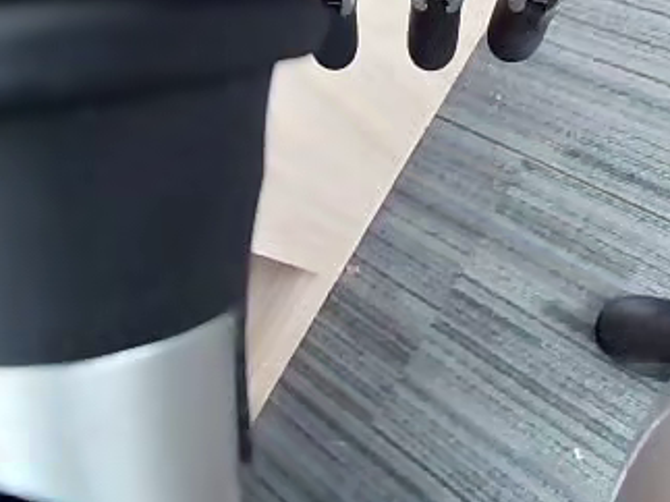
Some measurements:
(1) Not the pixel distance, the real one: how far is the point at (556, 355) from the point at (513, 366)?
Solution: It's about 1.6 in.
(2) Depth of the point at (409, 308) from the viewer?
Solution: Roughly 25.7 in.
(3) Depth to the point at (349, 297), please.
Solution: Maybe 27.0 in.
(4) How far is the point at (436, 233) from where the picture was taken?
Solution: The point at (436, 233) sits about 25.7 in away.
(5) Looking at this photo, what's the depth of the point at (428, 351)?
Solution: It's roughly 25.1 in from the lens.
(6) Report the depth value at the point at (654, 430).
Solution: Roughly 6.5 in from the viewpoint.
